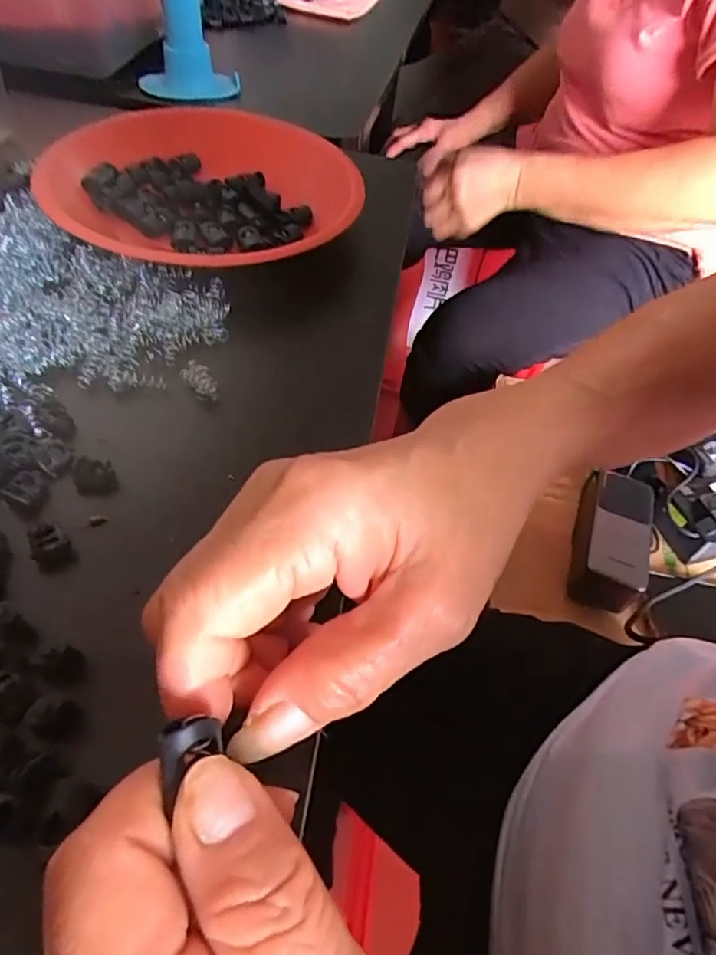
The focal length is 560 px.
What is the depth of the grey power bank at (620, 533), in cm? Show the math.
Edges: (630, 478), (614, 580)
Actual size ~ 9.4 cm
Apparent size = sqrt((630 - 614)**2 + (580 - 478)**2) = 103 px
Depth = focal length * actual size / apparent size = 560 * 9.4 / 103 = 51.1 cm
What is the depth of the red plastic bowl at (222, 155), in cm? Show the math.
Edges: (31, 187), (364, 187)
Actual size ~ 21.3 cm
Apparent size = 364 - 31 = 333 px
Depth = focal length * actual size / apparent size = 560 * 21.3 / 333 = 35.8 cm
